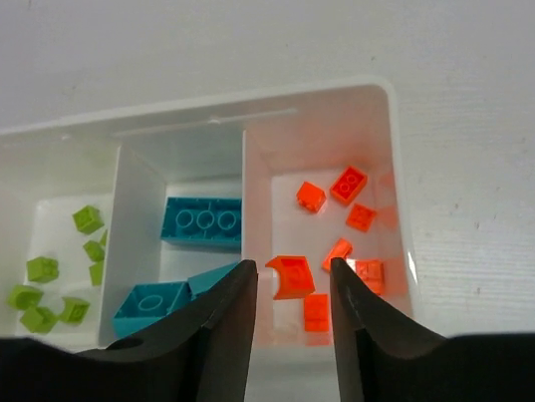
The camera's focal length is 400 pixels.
Input: To get to the lime green lego at x=89, y=222, what vertical direction in the photo does the lime green brick at x=76, y=307 need to move in?
Output: Up
Input: Determine whether the lime green brick at x=76, y=307 must move left or right to become horizontally centred in the image.
Output: Right
Input: Is the gripper positioned left of the lime green lego at x=89, y=222? Yes or no?
Output: No
